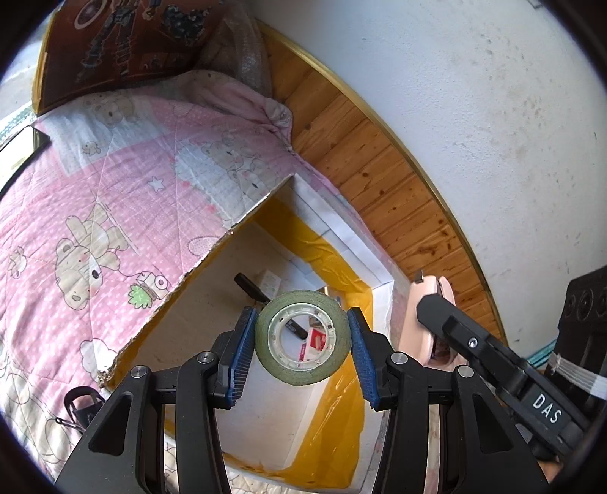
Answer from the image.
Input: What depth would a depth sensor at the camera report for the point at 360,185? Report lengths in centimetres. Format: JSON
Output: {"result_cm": 60.4}
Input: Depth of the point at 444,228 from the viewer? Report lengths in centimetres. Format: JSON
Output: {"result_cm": 58.1}
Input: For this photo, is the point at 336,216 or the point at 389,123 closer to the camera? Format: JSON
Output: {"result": "point at 336,216"}
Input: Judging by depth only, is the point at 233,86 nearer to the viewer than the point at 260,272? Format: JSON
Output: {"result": false}
